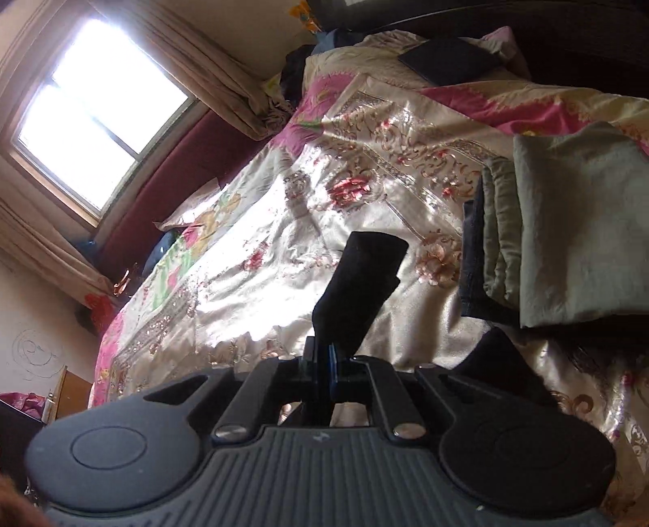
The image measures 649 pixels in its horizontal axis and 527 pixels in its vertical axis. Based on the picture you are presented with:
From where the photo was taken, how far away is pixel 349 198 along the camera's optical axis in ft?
1.87

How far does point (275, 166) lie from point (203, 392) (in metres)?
0.86

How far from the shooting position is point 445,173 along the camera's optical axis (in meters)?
0.41

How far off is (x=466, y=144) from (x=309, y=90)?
0.59 m

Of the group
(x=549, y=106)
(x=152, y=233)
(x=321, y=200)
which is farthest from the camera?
(x=152, y=233)

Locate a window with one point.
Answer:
(93, 122)

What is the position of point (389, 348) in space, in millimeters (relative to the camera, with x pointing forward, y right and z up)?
(349, 79, -90)

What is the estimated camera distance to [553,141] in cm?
23.4

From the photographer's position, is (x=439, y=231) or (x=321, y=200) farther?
(x=321, y=200)

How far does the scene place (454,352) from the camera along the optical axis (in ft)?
0.95

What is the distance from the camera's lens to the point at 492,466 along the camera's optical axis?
0.138 ft

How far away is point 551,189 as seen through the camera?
0.21 metres

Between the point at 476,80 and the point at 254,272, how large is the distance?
0.59 meters

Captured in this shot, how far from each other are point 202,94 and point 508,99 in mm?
1846

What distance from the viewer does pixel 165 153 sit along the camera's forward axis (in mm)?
1805

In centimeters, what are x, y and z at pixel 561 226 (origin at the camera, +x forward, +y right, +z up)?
(20.1, 20.8, 4.1)

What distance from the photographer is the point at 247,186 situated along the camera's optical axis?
0.96 m

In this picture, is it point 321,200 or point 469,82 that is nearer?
point 469,82
